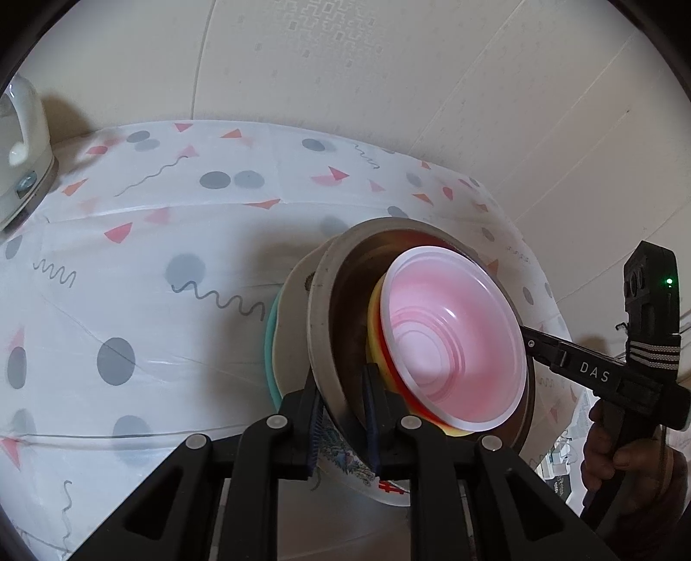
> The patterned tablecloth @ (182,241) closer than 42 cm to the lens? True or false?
True.
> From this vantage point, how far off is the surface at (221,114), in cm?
26.5 cm.
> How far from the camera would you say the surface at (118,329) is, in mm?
127 mm.
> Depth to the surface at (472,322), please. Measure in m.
0.177 m.
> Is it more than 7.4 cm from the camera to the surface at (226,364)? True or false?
True.
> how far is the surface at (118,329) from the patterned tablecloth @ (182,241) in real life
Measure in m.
0.083 m.
